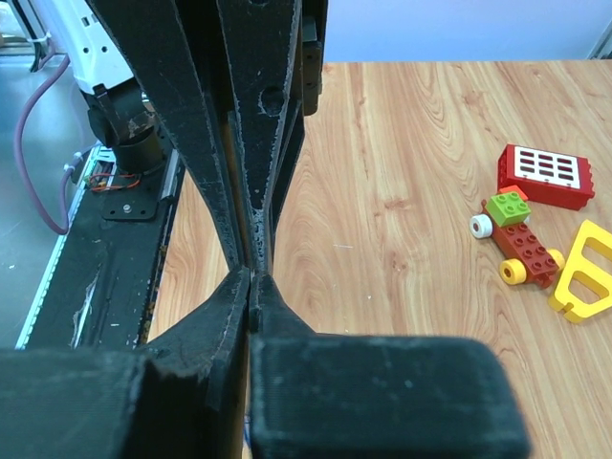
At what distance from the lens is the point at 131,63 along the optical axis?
0.11m

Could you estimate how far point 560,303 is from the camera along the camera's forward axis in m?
0.45

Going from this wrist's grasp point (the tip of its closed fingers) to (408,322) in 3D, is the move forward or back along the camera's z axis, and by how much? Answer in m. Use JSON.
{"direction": "forward", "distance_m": 0.298}

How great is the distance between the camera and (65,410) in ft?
0.10

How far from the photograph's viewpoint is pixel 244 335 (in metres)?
0.10

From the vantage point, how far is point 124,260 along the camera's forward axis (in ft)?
1.55

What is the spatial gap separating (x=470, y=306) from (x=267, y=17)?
16.72 inches

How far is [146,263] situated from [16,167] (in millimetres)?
275

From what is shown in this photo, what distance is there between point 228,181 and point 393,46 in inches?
28.02

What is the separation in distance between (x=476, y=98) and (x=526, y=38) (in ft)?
0.66

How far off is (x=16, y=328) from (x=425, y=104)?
24.96 inches

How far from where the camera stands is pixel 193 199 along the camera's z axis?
0.53 metres

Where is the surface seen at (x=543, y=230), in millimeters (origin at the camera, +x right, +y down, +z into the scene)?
(286, 2, 523)

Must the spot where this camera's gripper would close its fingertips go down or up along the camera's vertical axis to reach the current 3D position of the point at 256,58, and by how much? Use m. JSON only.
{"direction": "up", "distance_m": 0.064}

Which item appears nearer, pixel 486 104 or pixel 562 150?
pixel 562 150

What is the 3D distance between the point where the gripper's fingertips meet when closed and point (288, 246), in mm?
349

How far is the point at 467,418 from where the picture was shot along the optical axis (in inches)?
1.23

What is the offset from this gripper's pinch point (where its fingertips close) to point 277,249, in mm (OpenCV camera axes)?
(-15, 6, 346)

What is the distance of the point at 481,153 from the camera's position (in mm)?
600

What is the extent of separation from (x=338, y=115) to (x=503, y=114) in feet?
0.83

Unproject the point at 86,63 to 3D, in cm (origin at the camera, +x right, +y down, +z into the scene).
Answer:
(-22.8, -17.2, 40.3)

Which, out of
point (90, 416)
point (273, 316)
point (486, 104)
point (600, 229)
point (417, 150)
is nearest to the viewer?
point (90, 416)

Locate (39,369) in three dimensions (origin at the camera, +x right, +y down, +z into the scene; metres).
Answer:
(-0.021, 0.011, 0.031)

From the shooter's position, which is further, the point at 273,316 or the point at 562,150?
the point at 562,150

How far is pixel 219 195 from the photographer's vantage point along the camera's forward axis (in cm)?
13.9

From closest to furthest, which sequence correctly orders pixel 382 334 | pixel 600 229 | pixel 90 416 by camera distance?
pixel 90 416, pixel 382 334, pixel 600 229

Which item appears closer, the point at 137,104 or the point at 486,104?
the point at 137,104
